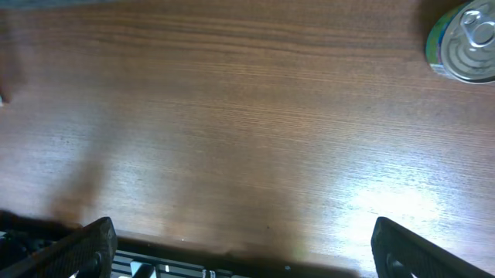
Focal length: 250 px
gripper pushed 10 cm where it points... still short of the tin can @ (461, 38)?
Yes.

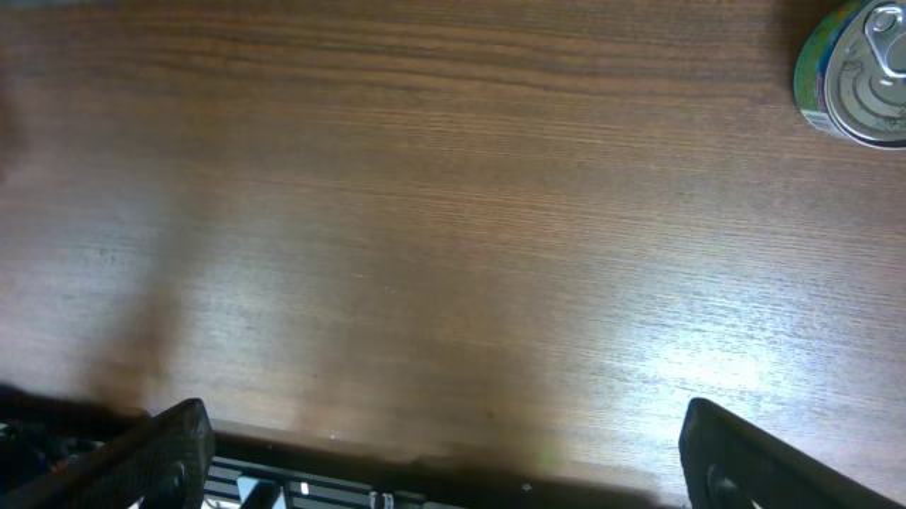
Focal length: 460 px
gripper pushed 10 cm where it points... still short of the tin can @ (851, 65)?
Yes.

